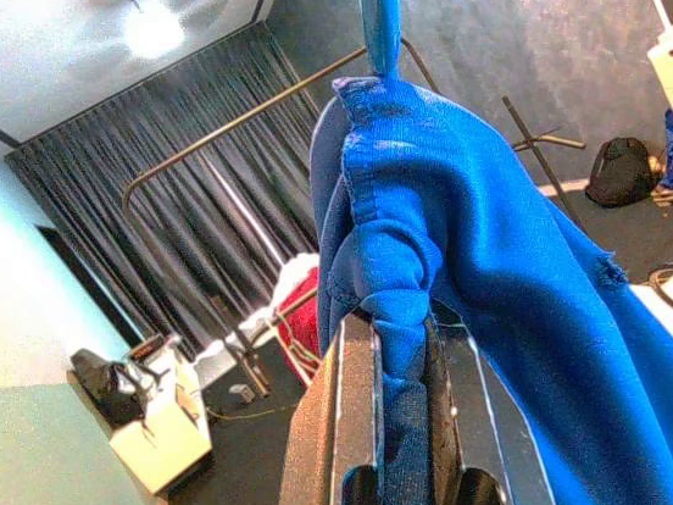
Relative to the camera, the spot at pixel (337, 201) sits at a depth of 5in.
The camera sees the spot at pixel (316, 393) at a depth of 3in.
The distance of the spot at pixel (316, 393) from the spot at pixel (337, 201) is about 2in.
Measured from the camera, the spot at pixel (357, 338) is 3in away.
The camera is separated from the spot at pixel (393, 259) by 4in.
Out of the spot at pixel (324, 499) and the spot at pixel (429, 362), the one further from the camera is the spot at pixel (429, 362).
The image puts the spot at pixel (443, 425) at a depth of 3in.
